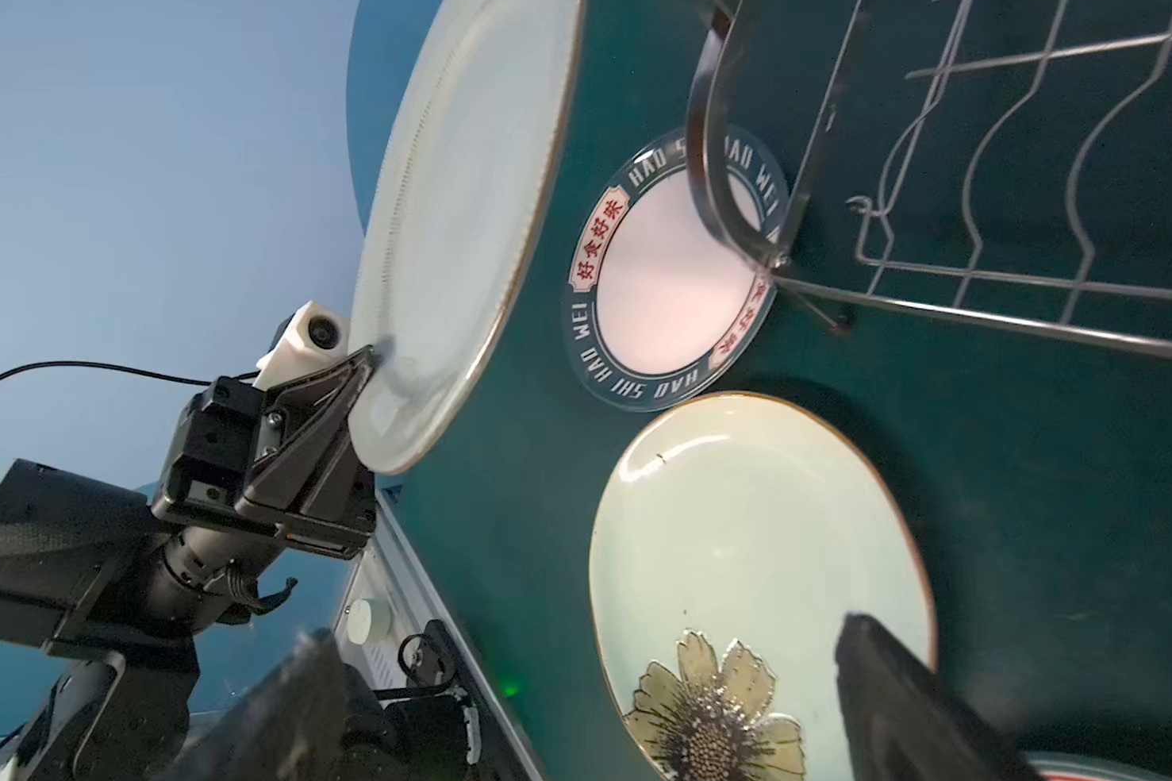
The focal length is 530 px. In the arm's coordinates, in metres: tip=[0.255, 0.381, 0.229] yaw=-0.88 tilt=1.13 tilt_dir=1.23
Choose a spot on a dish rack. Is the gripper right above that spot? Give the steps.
Dish rack: pixel (1139, 230)
Where the gripper would land: (948, 640)
Error right in the picture ≈ 0.103 m
Error up in the picture ≈ 0.140 m
Picture right, in the arm's axes = (cos(yaw), sin(yaw)) = (cos(-0.88), sin(-0.88)) = (0.637, -0.771)
Picture up, in the arm's axes = (-sin(yaw), cos(yaw)) = (0.771, 0.637)
Move = error right × picture right + error up × picture up = 0.103 × (0.637, -0.771) + 0.140 × (0.771, 0.637) = (0.174, 0.010) m
New position = tip + move = (0.255, 0.381) + (0.174, 0.010) = (0.429, 0.391) m
Length of the move = √(0.174² + 0.010²) = 0.174 m
Lined up (within 0.02 m)? 0.174 ≥ 0.02, so no
